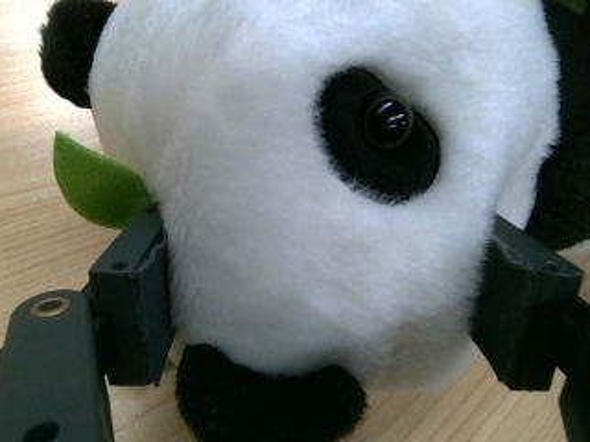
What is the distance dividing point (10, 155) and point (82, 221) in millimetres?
45

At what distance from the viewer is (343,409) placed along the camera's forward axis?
88 millimetres

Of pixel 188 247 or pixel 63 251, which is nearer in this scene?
pixel 188 247

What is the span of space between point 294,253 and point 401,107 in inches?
1.46

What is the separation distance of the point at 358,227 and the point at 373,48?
3.6 cm

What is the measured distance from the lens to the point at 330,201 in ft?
0.258

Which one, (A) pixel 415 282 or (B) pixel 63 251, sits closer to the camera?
(A) pixel 415 282

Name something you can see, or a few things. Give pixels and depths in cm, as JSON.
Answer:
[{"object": "green felt leaf", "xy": [96, 181], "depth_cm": 8.7}, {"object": "panda", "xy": [323, 185], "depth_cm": 7.9}]

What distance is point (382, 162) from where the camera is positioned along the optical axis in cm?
8.3

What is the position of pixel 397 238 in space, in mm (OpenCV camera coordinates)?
(21, 4, 83)

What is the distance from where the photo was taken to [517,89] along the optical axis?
0.090 meters

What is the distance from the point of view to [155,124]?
0.296ft

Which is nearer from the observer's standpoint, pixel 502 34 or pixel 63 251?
pixel 502 34

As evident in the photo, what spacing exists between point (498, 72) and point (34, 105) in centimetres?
18.2

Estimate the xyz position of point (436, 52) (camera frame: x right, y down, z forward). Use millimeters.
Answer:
(29, -34, 83)

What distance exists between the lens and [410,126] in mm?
84

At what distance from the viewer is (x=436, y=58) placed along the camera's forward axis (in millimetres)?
83

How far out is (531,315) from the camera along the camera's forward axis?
71mm
